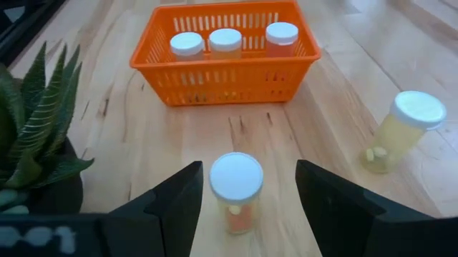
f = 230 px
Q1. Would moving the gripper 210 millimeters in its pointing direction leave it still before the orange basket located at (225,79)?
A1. nope

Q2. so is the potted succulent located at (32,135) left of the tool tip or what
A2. yep

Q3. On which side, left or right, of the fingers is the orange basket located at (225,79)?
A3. left

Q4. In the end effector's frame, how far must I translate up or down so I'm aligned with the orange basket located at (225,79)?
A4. 29 millimeters up

